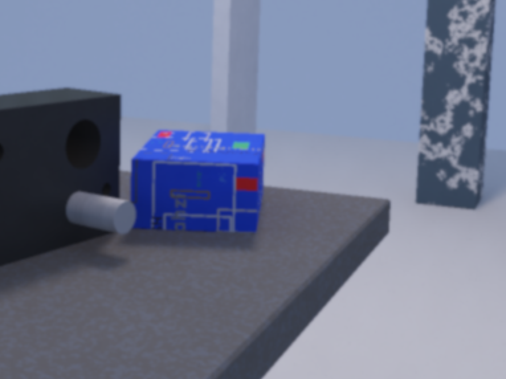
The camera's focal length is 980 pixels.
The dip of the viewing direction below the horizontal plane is 13°.
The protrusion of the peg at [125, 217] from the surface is 3.9 cm.
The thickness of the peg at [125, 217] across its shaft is 2.0 cm.
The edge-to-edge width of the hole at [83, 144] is 3.2 cm.
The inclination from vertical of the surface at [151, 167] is 1°.
